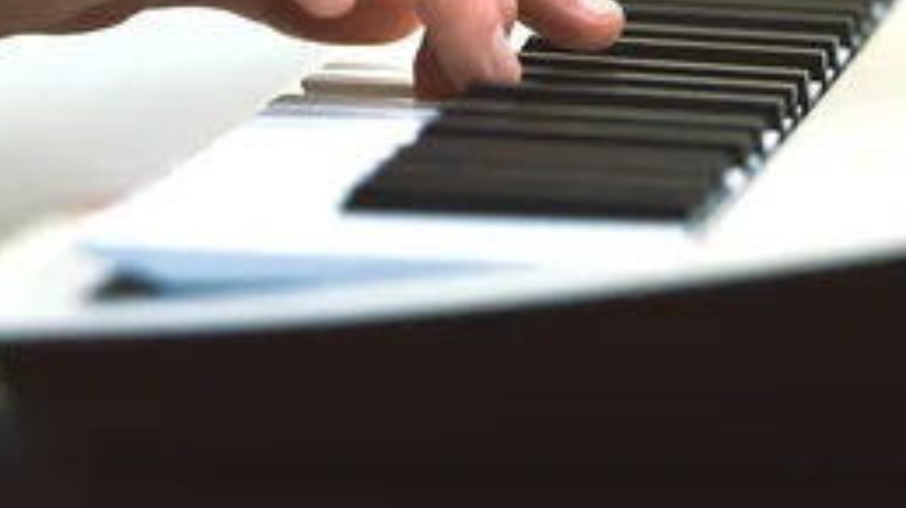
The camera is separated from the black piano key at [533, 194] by 0.96 meters.
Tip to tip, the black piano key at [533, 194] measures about 0.08 meters.
